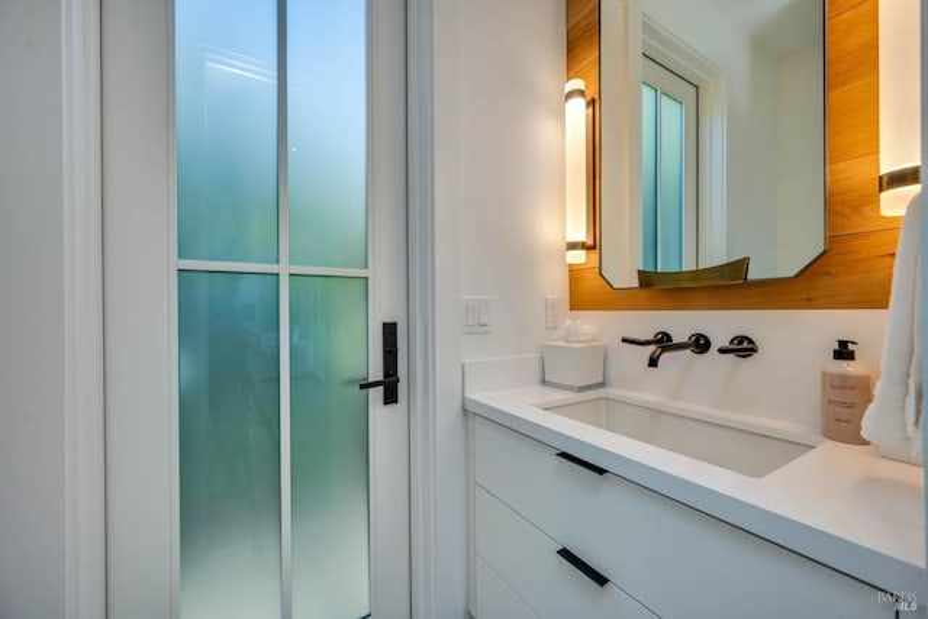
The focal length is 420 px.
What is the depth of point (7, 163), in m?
0.776
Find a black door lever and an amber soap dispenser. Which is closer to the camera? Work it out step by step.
Black door lever: at (387, 367), depth: about 114.9 cm
Amber soap dispenser: at (844, 395), depth: about 78.7 cm
Compare the depths: 78.7 < 114.9
Closer to the camera: amber soap dispenser
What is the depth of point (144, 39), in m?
0.886
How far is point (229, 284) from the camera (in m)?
0.963
